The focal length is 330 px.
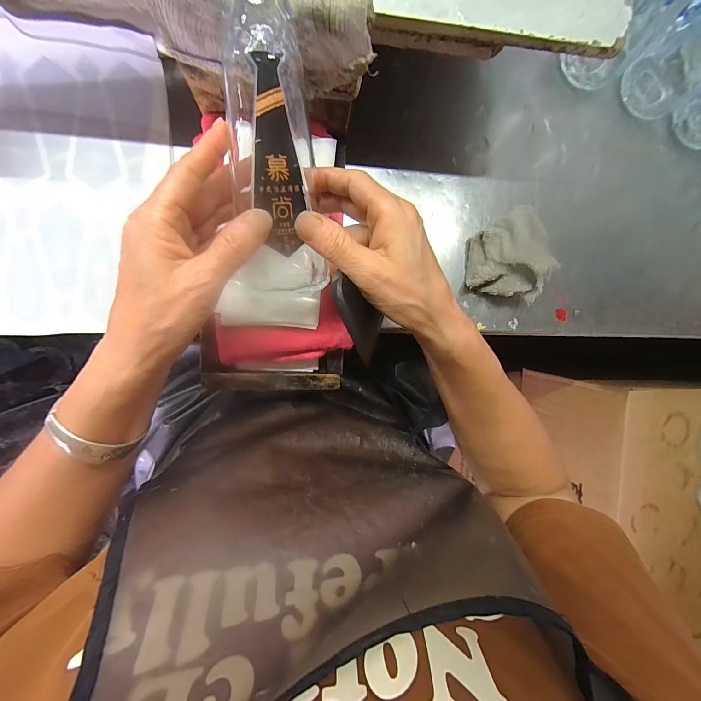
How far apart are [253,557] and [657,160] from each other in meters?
0.543

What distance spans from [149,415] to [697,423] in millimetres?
670

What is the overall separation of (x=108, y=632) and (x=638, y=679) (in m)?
0.249

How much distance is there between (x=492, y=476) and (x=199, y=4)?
39.0cm

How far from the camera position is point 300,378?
285 mm

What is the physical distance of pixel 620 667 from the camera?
0.545ft

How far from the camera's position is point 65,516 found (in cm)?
21.8

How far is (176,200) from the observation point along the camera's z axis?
18.5cm

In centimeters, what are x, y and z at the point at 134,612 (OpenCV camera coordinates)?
(-9.7, 11.7, 14.7)

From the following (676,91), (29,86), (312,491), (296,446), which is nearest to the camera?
(312,491)

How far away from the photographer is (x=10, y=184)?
29.4 centimetres

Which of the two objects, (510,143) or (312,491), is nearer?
(312,491)

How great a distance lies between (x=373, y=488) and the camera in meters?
0.221

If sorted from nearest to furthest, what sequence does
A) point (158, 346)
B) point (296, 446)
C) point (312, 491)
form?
point (158, 346)
point (312, 491)
point (296, 446)

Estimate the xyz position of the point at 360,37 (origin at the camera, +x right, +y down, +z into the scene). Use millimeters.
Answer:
(6, -182, 191)

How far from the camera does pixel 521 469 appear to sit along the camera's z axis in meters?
0.270

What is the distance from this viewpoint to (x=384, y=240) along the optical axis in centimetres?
20.6

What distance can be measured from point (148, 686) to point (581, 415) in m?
0.589

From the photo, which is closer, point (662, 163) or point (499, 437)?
point (499, 437)

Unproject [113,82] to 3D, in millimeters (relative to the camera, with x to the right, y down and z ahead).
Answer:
(-217, -246, 300)

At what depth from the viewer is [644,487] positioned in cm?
45.6

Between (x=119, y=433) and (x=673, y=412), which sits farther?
(x=673, y=412)

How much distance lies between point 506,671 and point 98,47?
52.0 cm
